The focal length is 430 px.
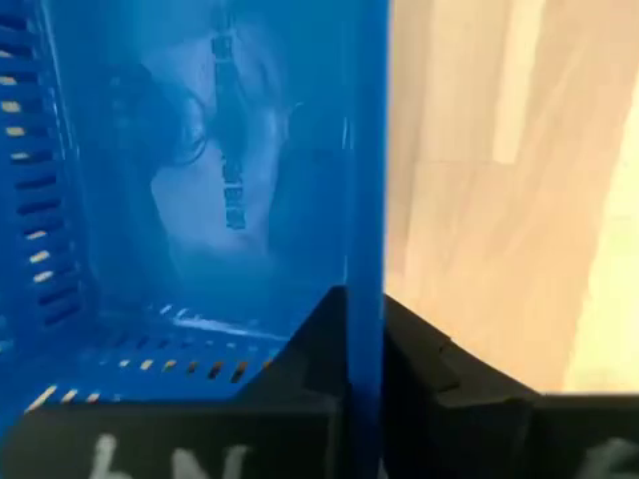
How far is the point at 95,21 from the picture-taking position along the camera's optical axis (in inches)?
6.78

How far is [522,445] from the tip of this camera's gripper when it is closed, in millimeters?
71

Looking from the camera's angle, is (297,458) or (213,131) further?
(213,131)

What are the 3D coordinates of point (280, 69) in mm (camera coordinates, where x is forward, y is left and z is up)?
(167, 15, 66)

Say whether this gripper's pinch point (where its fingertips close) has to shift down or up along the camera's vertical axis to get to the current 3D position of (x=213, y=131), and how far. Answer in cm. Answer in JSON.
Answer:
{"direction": "up", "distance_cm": 6.4}

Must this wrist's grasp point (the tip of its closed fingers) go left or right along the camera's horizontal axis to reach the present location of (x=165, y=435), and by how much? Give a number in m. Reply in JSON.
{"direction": "left", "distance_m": 0.020}

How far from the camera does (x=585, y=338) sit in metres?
0.231

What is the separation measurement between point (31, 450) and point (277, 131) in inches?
6.04

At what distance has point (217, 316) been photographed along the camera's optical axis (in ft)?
0.670

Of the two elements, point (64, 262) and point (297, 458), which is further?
point (64, 262)

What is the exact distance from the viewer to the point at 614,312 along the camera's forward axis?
0.227 m

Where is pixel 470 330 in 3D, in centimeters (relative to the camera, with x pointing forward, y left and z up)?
(22.3, -7.7, -4.7)

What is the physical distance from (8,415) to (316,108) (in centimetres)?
16.5

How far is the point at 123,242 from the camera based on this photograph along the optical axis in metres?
0.200

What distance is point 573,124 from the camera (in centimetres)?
19.4

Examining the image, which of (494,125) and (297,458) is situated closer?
(297,458)

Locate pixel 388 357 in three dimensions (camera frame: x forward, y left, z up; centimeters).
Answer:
(7.6, -1.2, -2.1)

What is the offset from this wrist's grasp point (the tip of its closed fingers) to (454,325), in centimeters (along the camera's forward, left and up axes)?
(11.2, -6.1, -2.5)

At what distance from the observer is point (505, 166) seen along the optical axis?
7.77 inches

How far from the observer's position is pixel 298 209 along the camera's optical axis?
0.183 metres

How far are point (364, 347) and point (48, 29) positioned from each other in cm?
19.0

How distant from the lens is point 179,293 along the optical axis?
0.670ft

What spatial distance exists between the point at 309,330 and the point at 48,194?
0.529 ft

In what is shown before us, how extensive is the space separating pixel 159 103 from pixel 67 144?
4.9 cm

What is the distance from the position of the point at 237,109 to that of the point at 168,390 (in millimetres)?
115
